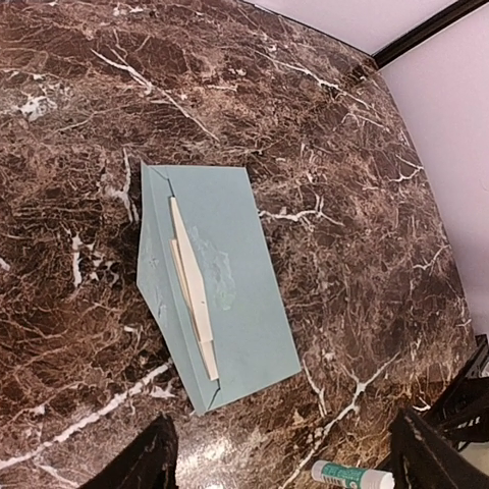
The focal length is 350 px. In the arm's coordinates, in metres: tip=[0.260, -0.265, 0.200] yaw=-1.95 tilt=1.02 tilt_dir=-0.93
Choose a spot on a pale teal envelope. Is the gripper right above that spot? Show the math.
Pale teal envelope: at (253, 338)
Going straight down, the gripper lands at: (120, 394)
Error right in the picture ≈ 0.117 m
Error up in the picture ≈ 0.055 m
Picture right, in the arm's axes = (cos(yaw), sin(yaw)) = (cos(-1.95), sin(-1.95)) = (-0.370, -0.929)
Picture up, in the arm's axes = (-sin(yaw), cos(yaw)) = (0.929, -0.370)
Move = error right × picture right + error up × picture up = 0.117 × (-0.370, -0.929) + 0.055 × (0.929, -0.370) = (0.008, -0.129) m
New position = tip + move = (0.260, -0.265) + (0.008, -0.129) = (0.268, -0.394) m
Length of the move = √(0.008² + (-0.129)²) = 0.129 m
Lined up (within 0.02 m)? 0.129 ≥ 0.02, so no
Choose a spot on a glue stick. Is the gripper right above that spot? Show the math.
Glue stick: at (341, 476)
Going straight down, the gripper lands at: (120, 394)
Error right in the picture ≈ 0.194 m
Error up in the picture ≈ -0.082 m
Picture right, in the arm's axes = (cos(yaw), sin(yaw)) = (cos(-1.95), sin(-1.95)) = (-0.370, -0.929)
Picture up, in the arm's axes = (-sin(yaw), cos(yaw)) = (0.929, -0.370)
Move = error right × picture right + error up × picture up = 0.194 × (-0.370, -0.929) + (-0.082) × (0.929, -0.370) = (-0.148, -0.150) m
New position = tip + move = (0.260, -0.265) + (-0.148, -0.150) = (0.112, -0.415) m
Length of the move = √((-0.148)² + (-0.150)²) = 0.211 m
Lined up (within 0.02 m)? 0.211 ≥ 0.02, so no
